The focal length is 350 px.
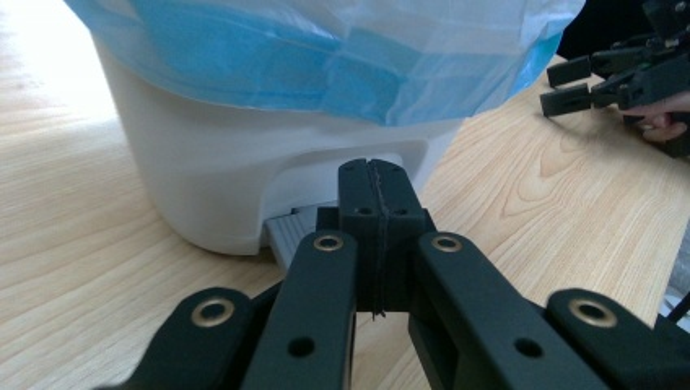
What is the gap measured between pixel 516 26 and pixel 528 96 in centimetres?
31.5

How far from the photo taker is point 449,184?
0.247 metres

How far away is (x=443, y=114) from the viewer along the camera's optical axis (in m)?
0.114

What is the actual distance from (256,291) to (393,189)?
0.102 metres

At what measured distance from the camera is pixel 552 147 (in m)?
0.311

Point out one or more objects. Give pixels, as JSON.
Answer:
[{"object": "grey pedal", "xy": [295, 236]}]

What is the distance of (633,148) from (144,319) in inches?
16.81

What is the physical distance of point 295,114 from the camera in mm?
109

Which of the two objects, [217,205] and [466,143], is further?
[466,143]

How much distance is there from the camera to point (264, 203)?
0.146 meters

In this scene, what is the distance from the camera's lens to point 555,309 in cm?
5.9

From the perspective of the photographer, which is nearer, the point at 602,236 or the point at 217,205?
the point at 217,205

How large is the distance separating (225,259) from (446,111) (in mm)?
125

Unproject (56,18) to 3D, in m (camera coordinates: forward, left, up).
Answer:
(0.290, 0.238, 0.146)

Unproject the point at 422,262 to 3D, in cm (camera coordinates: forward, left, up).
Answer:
(7.3, -1.6, -1.4)

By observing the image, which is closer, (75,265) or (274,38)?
(274,38)

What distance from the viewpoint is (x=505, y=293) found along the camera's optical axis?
0.060 m

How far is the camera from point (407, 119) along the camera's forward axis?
0.107 metres
